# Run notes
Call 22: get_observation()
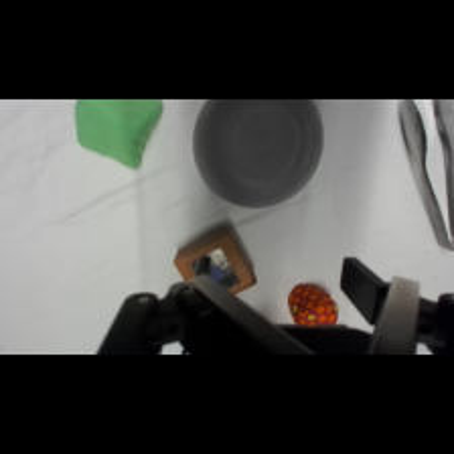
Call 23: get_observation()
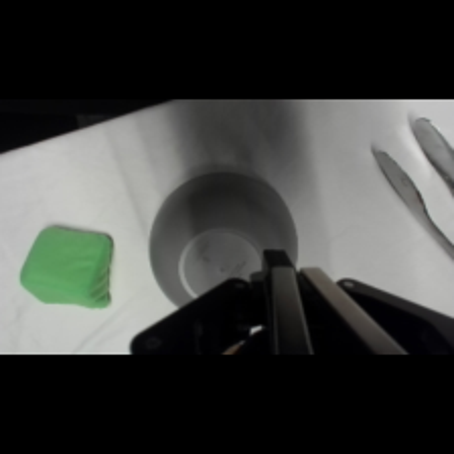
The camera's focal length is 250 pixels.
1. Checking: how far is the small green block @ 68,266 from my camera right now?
10.4 inches
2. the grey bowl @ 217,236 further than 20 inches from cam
No
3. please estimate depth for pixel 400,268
12.0 inches
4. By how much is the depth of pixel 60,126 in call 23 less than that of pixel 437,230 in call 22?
3.7 inches
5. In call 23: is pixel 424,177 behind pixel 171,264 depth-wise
Yes
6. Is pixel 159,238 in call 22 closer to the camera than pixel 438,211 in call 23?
No
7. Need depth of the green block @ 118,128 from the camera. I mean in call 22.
11.4 inches
